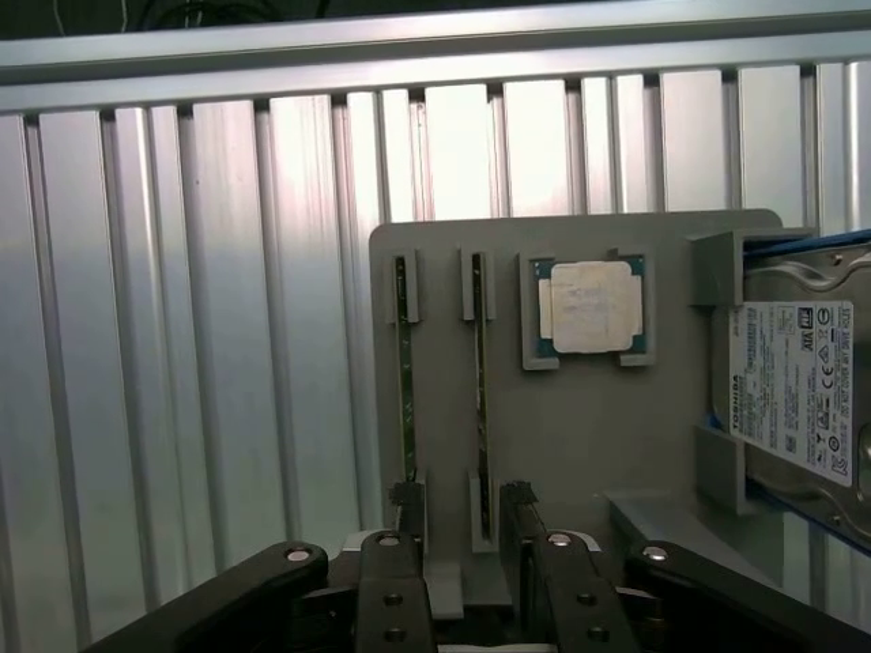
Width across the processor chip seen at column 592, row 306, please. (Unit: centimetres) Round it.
5 centimetres
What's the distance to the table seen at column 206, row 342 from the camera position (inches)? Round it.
11 inches
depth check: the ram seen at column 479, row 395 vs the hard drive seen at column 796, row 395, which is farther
the ram
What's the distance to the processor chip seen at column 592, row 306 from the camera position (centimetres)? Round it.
25 centimetres
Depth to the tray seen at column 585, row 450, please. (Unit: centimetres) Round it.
27 centimetres
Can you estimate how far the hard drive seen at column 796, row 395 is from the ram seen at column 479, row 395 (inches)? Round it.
5 inches
